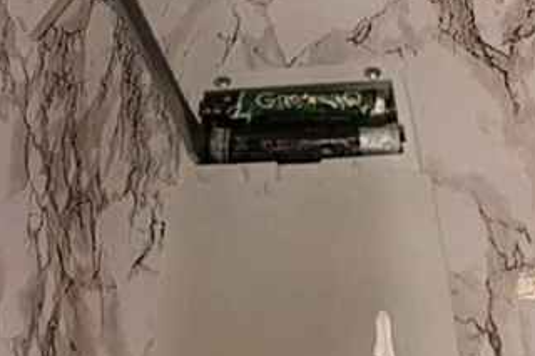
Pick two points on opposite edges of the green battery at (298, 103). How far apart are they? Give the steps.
Physical span ≈ 4.4 cm
Edge pixels: (201, 103), (393, 103)
Span in pixels = 393 - 201 = 192 px
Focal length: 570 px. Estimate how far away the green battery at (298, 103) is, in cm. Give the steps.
Depth = focal length × physical span / span in pixels = 570 × 4.4 / 192 = 13.1 cm
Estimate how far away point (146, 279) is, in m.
0.258
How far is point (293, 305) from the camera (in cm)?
9.5
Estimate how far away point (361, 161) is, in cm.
11.6
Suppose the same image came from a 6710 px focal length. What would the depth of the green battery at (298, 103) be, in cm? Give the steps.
Depth = focal length × physical span / span in pixels = 6710 × 4.4 / 192 = 153.8 cm
